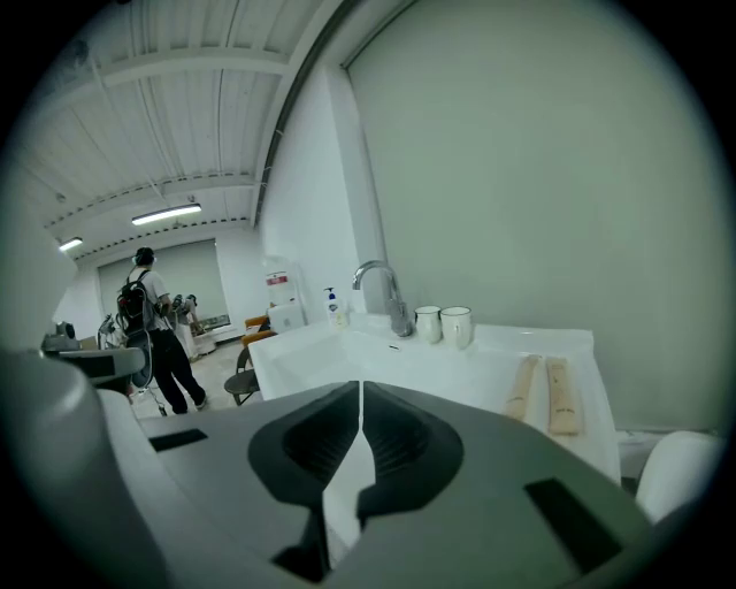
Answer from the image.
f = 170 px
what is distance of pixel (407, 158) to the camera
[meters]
0.619 m

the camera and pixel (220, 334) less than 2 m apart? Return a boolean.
false

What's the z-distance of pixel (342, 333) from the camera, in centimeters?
75.9 cm

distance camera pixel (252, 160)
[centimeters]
183.0 cm

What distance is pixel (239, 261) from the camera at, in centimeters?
335.8 cm

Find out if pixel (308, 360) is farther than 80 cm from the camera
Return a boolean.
false

